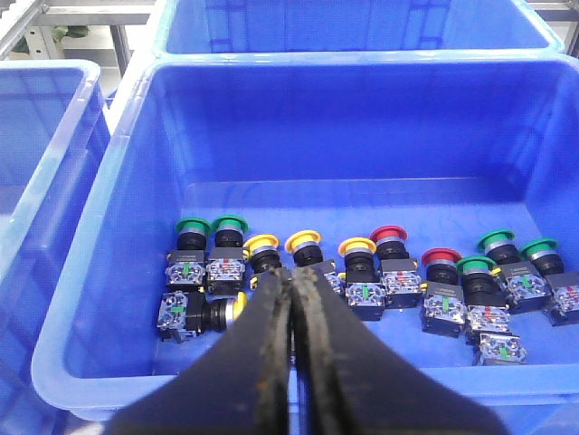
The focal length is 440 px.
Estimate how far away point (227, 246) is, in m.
0.44
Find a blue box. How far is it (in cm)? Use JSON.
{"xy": [57, 145], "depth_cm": 34.5}
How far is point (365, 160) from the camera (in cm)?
52.3
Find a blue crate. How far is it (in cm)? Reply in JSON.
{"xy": [195, 26], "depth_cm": 63.0}
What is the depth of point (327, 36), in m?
0.74
